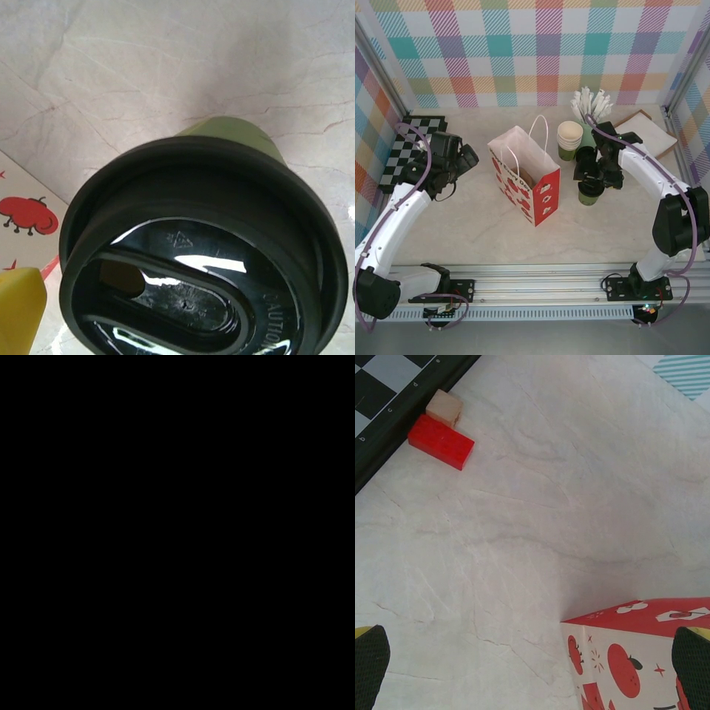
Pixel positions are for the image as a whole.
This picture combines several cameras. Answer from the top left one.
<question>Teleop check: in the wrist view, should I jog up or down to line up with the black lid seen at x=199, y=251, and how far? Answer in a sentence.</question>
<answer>It's 0.7 inches up.</answer>
